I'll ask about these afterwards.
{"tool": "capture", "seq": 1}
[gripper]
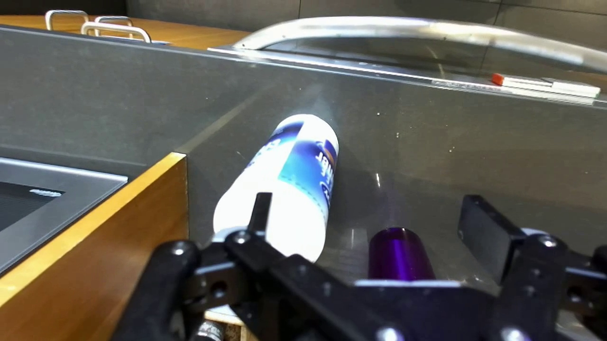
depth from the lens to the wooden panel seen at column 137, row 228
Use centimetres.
34.0

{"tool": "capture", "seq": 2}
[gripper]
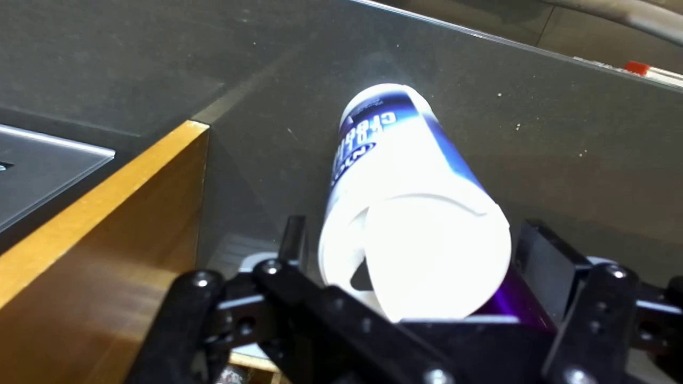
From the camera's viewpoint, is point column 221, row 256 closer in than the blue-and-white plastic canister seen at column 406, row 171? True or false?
false

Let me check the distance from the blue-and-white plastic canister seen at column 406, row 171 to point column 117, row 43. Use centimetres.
27.8

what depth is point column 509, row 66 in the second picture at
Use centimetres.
29.3

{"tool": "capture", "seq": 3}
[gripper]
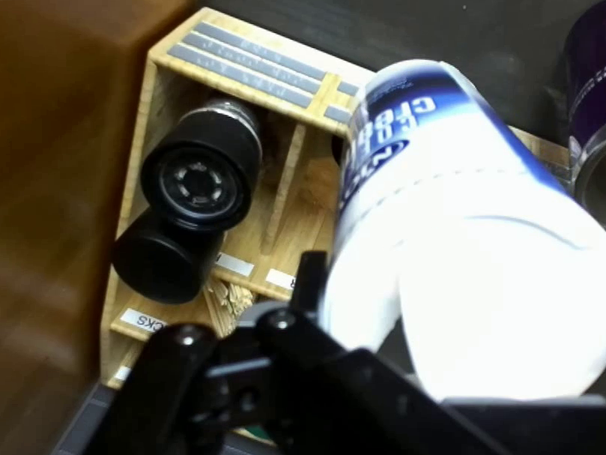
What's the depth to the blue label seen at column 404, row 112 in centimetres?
19.5

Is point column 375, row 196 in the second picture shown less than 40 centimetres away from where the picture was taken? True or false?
true

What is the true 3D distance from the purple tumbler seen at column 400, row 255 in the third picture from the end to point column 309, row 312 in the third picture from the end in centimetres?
31.7

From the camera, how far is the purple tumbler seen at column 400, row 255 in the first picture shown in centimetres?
37.5

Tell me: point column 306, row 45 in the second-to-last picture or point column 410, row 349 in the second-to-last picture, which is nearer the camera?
point column 410, row 349 in the second-to-last picture

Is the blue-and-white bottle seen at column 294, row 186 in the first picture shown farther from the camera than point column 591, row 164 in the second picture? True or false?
false

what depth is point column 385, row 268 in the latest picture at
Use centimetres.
13.8

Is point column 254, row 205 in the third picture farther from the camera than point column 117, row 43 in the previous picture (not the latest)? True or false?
true

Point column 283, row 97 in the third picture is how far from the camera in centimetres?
33.2

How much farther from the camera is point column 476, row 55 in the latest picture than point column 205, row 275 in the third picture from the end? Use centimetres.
24.9

